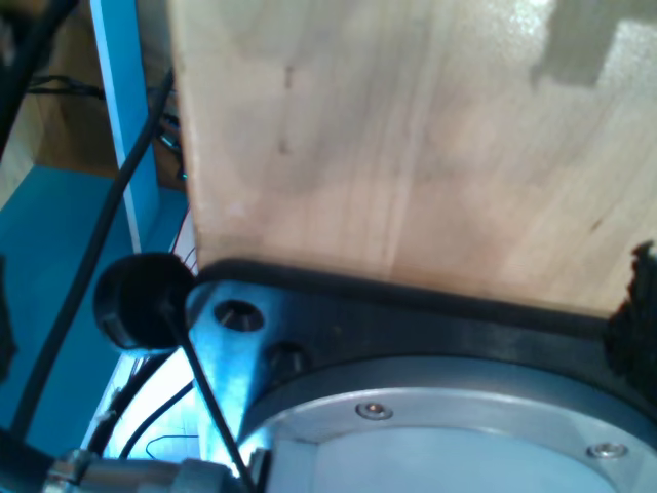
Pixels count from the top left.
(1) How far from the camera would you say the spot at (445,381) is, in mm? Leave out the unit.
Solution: 140
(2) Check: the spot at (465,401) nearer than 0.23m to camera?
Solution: Yes.
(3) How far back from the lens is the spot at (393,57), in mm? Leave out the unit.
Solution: 99
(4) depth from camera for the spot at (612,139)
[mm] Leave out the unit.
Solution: 104
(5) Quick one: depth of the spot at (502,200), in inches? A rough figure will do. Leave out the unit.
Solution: 5
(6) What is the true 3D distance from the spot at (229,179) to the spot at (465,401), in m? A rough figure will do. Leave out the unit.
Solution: 0.07
